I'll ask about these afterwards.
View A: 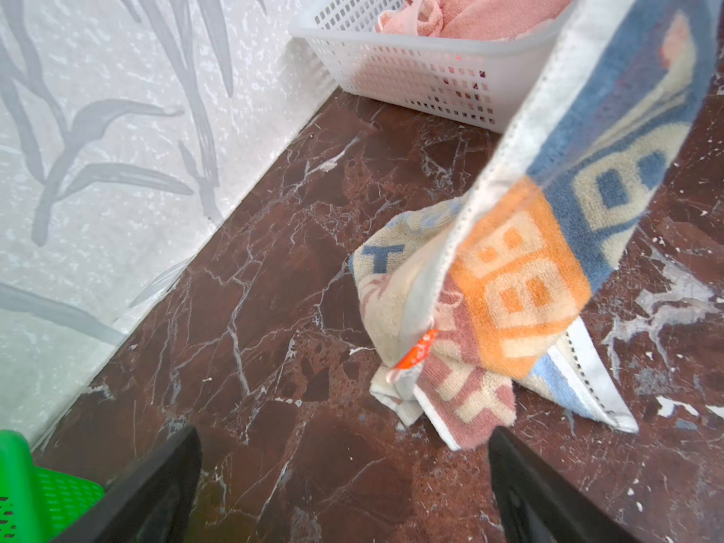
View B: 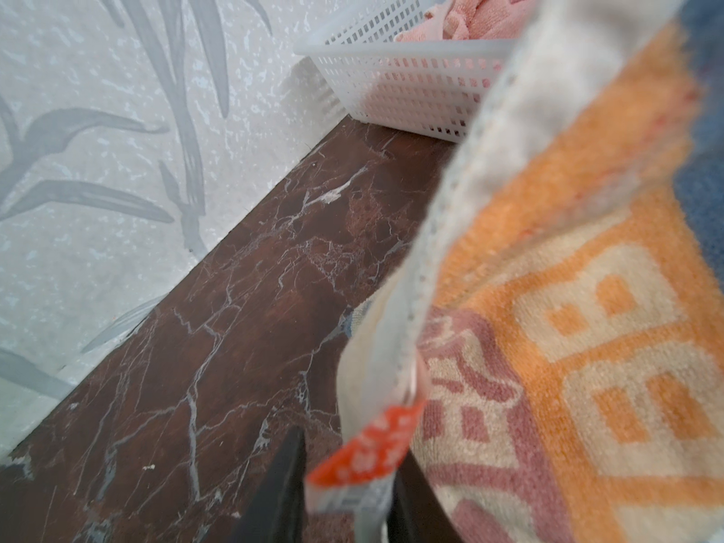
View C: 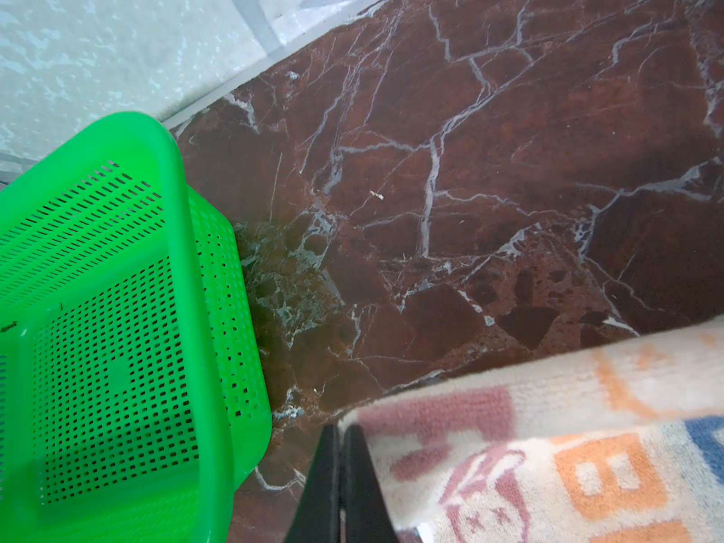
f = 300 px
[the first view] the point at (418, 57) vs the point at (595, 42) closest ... the point at (595, 42)
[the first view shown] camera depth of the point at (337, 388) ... 25.5cm
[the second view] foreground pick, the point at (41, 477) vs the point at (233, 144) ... the point at (41, 477)
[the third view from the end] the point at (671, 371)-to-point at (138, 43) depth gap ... 12.9cm
